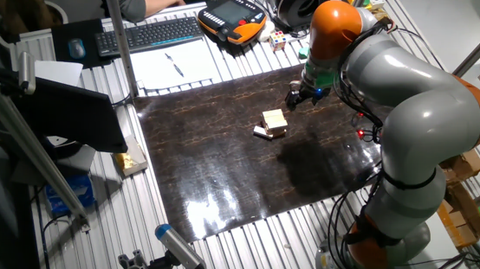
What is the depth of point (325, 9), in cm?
95.8
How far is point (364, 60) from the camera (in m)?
0.85
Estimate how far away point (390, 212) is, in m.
0.88
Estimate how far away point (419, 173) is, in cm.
75.0
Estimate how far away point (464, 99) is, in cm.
71.0
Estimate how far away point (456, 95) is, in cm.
71.6
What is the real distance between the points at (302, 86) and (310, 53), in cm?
15.1
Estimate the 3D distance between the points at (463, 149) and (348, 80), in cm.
29.6
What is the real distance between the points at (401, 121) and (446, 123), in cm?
7.4
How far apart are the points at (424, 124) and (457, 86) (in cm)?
12.9
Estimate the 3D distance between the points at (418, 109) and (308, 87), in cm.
51.2
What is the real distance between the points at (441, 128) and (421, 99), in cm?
6.9
